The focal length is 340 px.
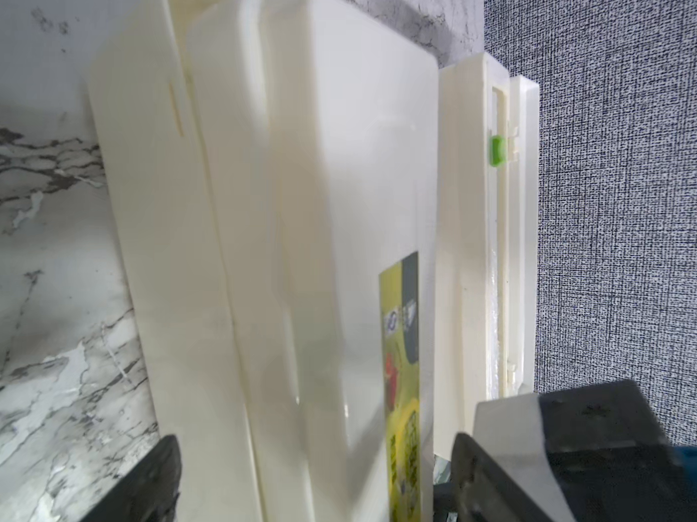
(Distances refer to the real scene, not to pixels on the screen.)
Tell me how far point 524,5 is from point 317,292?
0.662 meters

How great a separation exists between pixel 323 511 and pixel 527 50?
2.189ft

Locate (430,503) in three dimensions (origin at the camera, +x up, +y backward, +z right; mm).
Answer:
(-96, -146, 34)

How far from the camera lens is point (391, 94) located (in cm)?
9.6

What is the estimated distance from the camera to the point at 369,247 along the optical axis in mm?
92

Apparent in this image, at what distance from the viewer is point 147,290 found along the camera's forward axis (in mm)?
114

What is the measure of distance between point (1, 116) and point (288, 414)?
4.73 inches

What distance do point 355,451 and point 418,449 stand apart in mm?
50

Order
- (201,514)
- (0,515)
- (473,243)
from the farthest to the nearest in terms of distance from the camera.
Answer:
(473,243) → (201,514) → (0,515)

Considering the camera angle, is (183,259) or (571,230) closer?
(183,259)

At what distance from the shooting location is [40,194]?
9.8cm

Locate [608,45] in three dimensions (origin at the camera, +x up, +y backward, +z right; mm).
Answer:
(285, -520, 360)

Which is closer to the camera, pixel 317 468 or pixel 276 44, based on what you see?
pixel 276 44

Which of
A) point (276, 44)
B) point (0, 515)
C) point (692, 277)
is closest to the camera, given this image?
point (276, 44)

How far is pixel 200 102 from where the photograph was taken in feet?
0.256

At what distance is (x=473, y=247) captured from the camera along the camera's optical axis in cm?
28.6

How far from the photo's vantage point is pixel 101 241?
0.114 m

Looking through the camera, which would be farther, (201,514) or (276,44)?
(201,514)

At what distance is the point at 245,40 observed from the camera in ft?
0.225

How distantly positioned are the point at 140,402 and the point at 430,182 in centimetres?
14.0

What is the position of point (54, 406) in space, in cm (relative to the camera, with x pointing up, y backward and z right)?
(-4.8, -10.4, -10.2)

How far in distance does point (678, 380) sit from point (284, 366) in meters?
0.717

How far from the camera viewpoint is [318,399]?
0.088 metres
